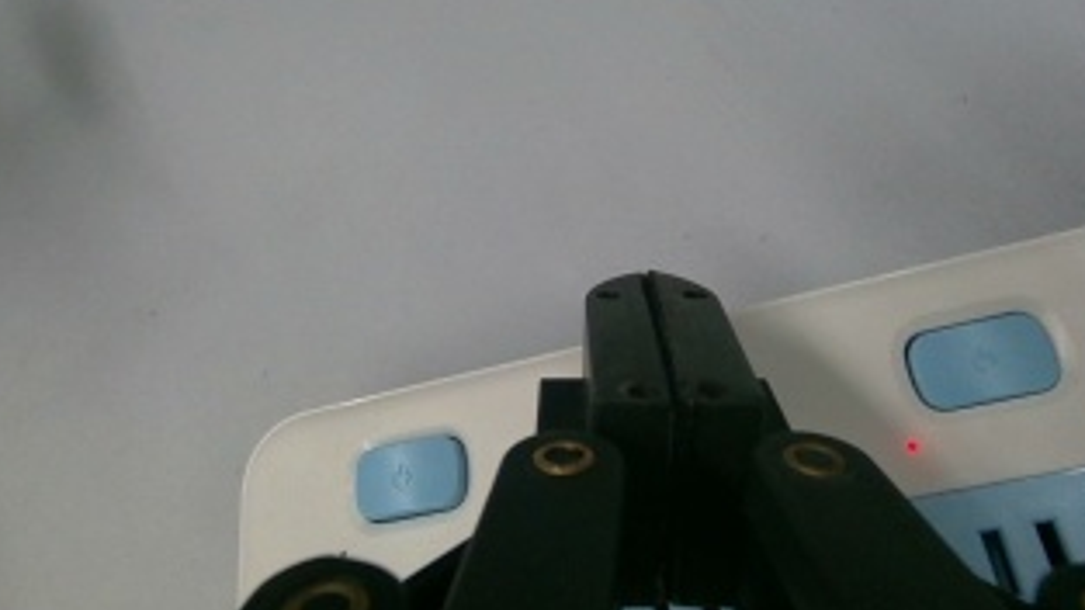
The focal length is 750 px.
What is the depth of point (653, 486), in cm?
7.7
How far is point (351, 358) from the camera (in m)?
0.162
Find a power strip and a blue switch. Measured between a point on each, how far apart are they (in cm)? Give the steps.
Power strip: pixel (903, 358), depth ≈ 10.1 cm
Blue switch: pixel (414, 469), depth ≈ 11.6 cm
Offset across the image ≈ 7.1 cm
Depth offset = 11.6 − 10.1 = 1.5 cm
Total distance = √(offset across the image² + depth offset²) = √(7.1² + 1.5²) = 7.3 cm
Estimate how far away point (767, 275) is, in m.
0.141
